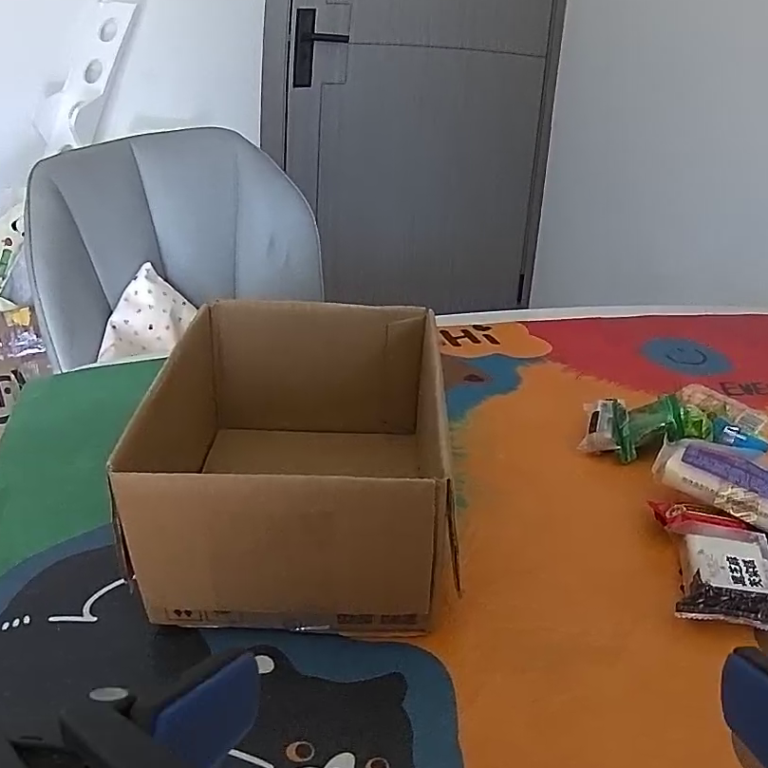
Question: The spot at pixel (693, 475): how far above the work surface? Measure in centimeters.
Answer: 3.9 cm.

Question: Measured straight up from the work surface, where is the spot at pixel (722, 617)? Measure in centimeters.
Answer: 1.6 cm.

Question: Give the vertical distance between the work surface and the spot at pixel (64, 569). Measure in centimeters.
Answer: 0.0 cm.

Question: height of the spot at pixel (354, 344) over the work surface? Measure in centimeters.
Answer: 7.4 cm.

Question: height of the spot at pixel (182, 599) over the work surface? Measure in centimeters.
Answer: 3.0 cm.

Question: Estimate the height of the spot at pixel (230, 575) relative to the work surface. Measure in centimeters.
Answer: 4.6 cm.

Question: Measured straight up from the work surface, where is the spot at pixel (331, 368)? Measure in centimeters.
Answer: 5.7 cm.

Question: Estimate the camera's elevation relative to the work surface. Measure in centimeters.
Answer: 26.8 cm.

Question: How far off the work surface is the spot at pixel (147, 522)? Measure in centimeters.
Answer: 7.6 cm.

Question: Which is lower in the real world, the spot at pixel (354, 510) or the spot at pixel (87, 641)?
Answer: The spot at pixel (87, 641).

